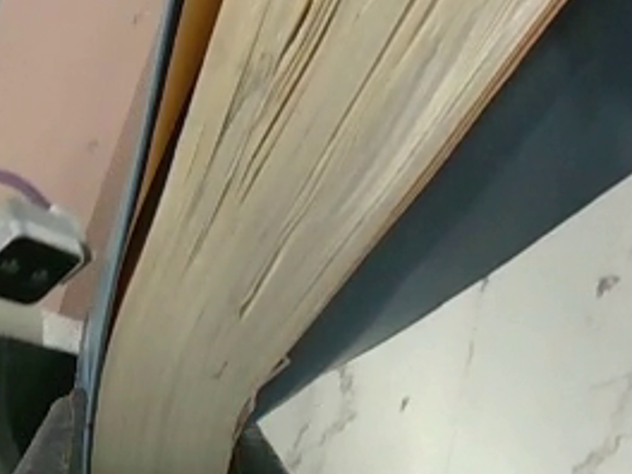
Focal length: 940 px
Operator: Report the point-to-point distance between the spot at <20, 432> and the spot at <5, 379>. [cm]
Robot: 2.8cm.
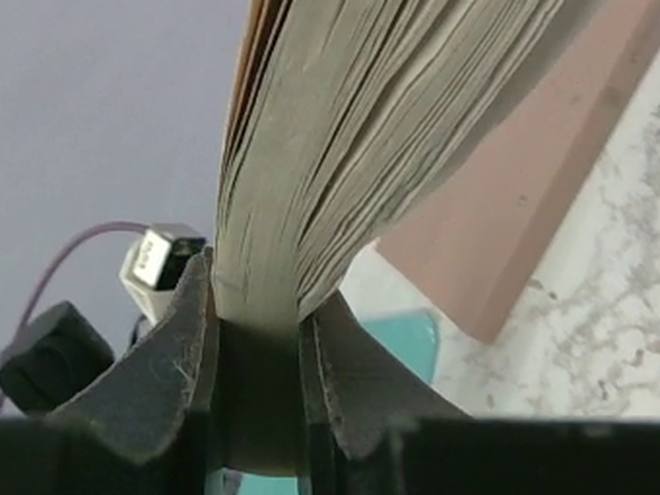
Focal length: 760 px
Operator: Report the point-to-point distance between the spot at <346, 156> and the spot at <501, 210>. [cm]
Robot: 54.3cm.
